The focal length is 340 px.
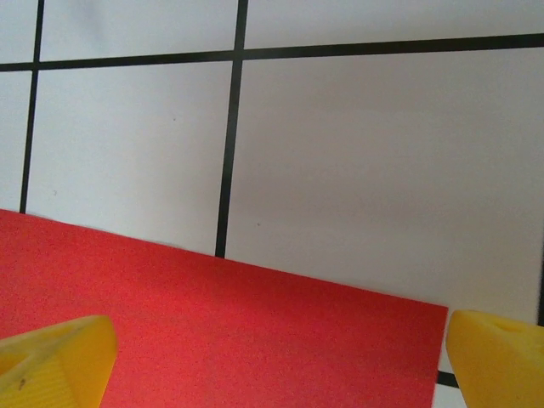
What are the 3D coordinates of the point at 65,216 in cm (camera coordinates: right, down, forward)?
(-8.8, 0.4, 14.3)

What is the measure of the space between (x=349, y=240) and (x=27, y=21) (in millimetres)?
173

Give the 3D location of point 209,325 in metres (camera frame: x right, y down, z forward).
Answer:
(-0.023, 0.043, 0.122)

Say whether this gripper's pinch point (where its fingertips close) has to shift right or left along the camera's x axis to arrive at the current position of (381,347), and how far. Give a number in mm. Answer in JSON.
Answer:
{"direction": "right", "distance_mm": 32}

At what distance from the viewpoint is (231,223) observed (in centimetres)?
12.0

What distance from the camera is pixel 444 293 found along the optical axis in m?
0.100

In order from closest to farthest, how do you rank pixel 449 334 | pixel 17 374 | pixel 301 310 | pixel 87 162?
pixel 17 374, pixel 449 334, pixel 301 310, pixel 87 162

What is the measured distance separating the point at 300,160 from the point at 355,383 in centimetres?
7.5

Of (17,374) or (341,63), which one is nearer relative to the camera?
(17,374)

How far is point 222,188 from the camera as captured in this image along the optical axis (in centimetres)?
12.2

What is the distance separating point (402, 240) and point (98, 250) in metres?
0.117

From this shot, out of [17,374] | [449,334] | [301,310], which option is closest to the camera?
[17,374]

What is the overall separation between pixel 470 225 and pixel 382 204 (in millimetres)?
26

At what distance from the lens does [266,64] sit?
0.387ft

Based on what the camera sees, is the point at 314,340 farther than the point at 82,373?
Yes

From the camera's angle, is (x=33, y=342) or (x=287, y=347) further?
(x=287, y=347)

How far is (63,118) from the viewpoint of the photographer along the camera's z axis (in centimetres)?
14.5

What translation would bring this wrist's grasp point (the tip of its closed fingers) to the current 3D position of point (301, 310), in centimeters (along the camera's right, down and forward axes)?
(0.8, 0.0, 1.9)

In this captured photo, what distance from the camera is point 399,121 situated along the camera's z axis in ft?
0.343

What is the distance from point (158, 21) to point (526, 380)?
15.8 cm

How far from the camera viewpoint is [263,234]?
117 mm

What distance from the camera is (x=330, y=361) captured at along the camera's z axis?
109 mm

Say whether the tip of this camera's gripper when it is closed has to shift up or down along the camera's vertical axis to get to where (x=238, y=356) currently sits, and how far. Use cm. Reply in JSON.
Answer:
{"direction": "down", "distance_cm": 1.8}

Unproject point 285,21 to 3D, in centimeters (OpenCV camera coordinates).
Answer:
(0.5, -6.5, 11.6)

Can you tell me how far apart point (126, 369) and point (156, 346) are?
0.70 inches

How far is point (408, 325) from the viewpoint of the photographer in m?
0.102

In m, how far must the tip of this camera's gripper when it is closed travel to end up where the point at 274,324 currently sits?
0.022
